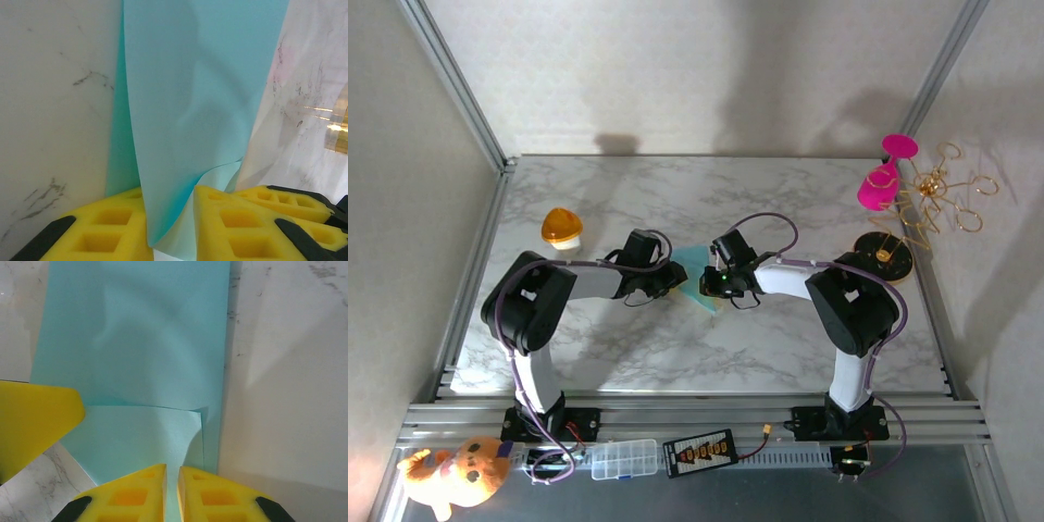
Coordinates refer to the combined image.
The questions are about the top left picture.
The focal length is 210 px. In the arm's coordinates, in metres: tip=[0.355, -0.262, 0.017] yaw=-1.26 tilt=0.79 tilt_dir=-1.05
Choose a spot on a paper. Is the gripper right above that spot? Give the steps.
Paper: pixel (195, 109)
Spot straight below the gripper: (175, 195)
Offset right in the picture ≈ 0.016 m
Offset up in the picture ≈ 0.036 m
Picture right, in the arm's axes = (cos(yaw), sin(yaw)) = (cos(-1.26), sin(-1.26)) = (0.306, -0.952)
Picture up, in the arm's axes = (-sin(yaw), cos(yaw)) = (0.952, 0.306)
Move = offset right × picture right + offset up × picture up = 0.016 × (0.306, -0.952) + 0.036 × (0.952, 0.306) = (0.039, -0.004) m
Goal = tip + move = (0.355, -0.262) + (0.039, -0.004) = (0.394, -0.266) m
Length of the move = √(0.039² + (-0.004)²) = 0.039 m
Lined up (within 0.02 m)? 0.039 ≥ 0.02, so no
